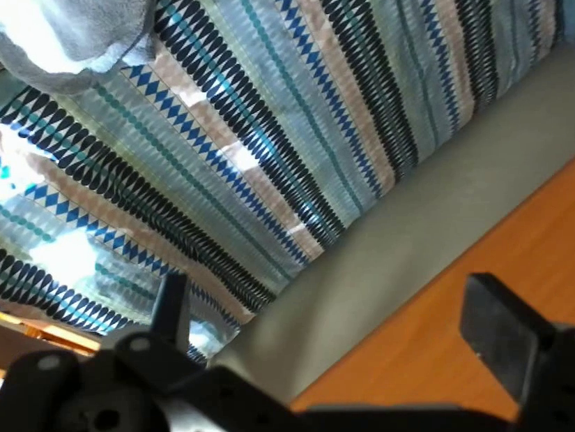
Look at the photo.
Query: What's the camera's distance to the point at (27, 424)? No need to be exact. Reply in plain English.
Result: That's 84 millimeters.
Query: Locate the patterned quilt and estimate the distance from the camera (millimetres). If something is missing from the image, reply "not visible".
Result: (228, 144), 1151 millimeters
Query: how far away is the point at (509, 403) from the camera in this shot
No need to be exact. Reply in plain English.
Result: Depth: 390 millimeters.
